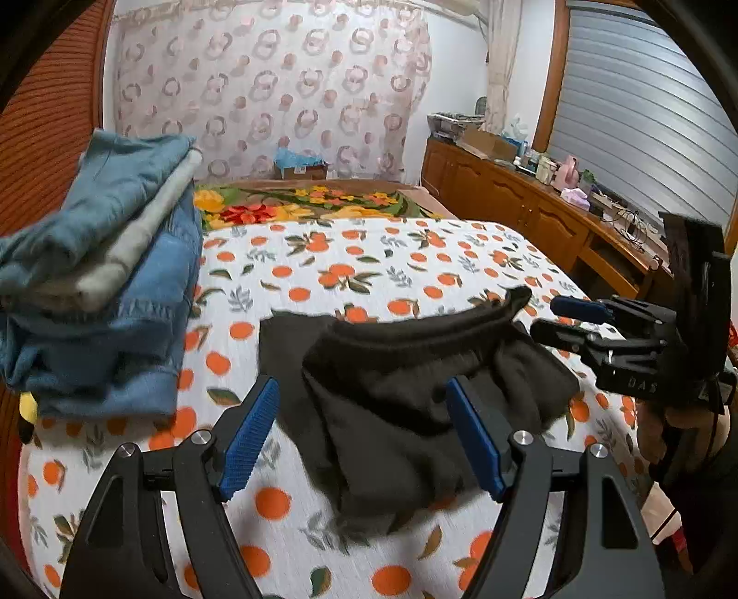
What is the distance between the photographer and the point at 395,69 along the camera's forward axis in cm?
145.8

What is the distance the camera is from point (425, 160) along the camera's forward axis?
2.005 metres

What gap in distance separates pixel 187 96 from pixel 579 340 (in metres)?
2.172

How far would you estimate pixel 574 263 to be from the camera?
1.053m

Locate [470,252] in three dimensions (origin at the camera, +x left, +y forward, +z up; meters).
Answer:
(-0.147, 0.359, 0.077)

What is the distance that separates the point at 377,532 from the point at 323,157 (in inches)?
82.03

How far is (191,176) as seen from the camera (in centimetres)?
20.1

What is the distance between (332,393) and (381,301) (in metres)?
0.125

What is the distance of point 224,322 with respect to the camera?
0.214 m

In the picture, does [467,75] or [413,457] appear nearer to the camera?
[413,457]

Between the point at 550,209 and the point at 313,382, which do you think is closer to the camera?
the point at 313,382

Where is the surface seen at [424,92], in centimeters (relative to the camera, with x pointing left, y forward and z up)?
(-46.1, 161.2, 159.6)

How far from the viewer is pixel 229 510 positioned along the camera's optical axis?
4.47 inches

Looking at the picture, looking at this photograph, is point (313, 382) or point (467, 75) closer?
point (313, 382)

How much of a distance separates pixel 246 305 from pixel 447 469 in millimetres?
198

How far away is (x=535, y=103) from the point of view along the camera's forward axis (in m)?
1.278

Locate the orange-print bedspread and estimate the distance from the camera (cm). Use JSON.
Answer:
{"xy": [351, 258], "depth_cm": 30.6}

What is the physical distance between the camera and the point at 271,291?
0.820 ft
